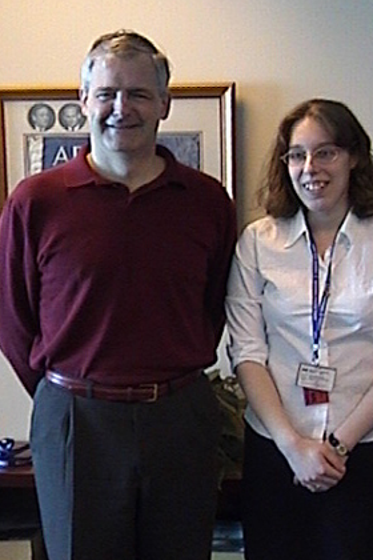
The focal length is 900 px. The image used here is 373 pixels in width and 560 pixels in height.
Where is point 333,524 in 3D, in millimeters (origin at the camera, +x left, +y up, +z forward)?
(-299, -497, 1801)

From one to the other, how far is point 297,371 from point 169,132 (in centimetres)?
85

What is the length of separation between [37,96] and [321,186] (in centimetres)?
93

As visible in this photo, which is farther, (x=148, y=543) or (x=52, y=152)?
(x=52, y=152)

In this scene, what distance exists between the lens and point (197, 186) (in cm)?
184

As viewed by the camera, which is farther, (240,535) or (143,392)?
(240,535)

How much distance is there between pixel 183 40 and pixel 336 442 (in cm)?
116

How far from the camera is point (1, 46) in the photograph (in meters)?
2.41

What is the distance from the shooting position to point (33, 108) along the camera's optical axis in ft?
7.89

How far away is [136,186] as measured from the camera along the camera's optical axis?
1753 mm

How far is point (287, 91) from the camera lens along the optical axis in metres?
2.36

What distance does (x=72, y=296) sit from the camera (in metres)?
1.70

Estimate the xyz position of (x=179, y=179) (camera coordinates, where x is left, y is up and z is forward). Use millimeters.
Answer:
(14, 199, 1797)

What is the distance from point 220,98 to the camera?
2353 mm

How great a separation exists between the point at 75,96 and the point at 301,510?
122 cm

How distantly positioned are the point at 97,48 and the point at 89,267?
0.41 m

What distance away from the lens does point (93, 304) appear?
1.69m

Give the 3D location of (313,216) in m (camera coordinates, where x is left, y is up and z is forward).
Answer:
(-0.26, 0.13, 1.88)

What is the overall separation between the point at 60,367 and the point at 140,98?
0.53m

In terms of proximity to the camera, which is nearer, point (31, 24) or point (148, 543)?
point (148, 543)

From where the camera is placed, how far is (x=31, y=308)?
5.92 ft
